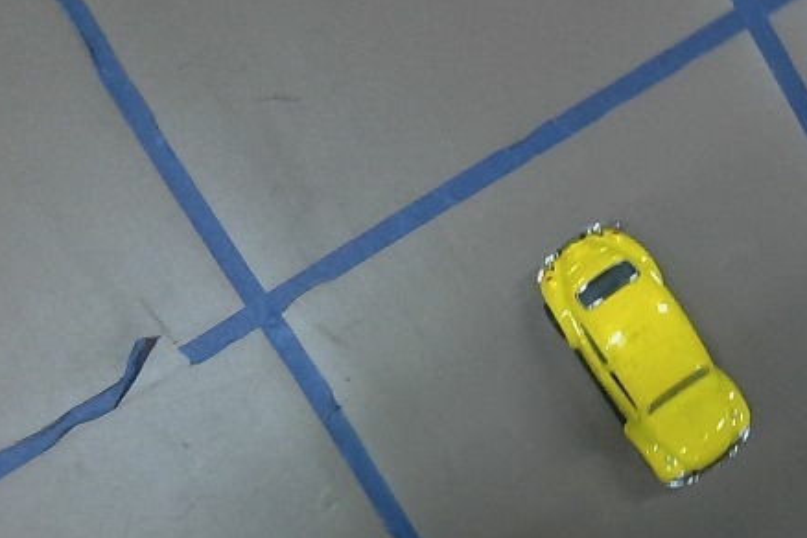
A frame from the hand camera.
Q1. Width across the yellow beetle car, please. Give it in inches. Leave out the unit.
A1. 1.7

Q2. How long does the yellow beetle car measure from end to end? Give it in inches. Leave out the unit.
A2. 4.1

